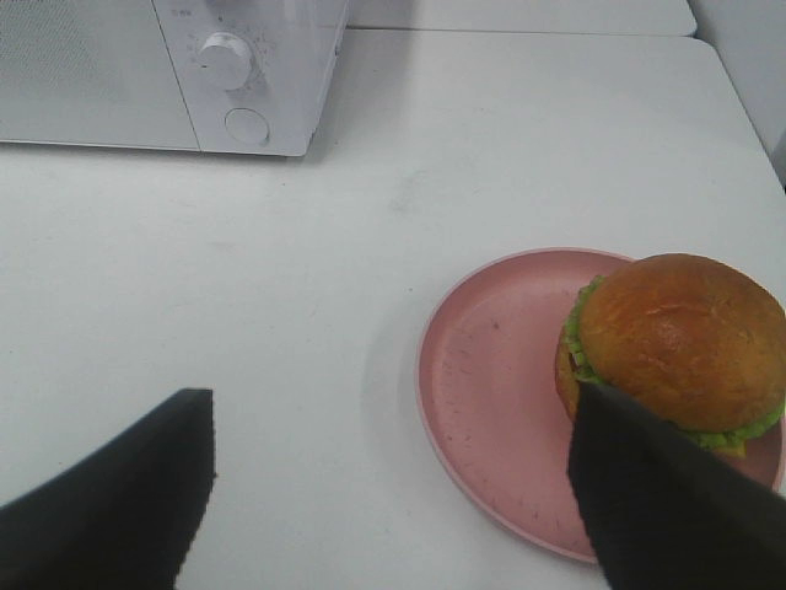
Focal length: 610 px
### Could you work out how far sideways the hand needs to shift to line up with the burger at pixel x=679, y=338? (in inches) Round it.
6 in to the right

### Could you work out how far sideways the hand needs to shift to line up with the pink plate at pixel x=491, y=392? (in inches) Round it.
3 in to the right

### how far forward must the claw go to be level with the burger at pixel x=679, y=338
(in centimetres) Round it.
17 cm

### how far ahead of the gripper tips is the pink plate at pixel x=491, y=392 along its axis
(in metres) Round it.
0.24 m

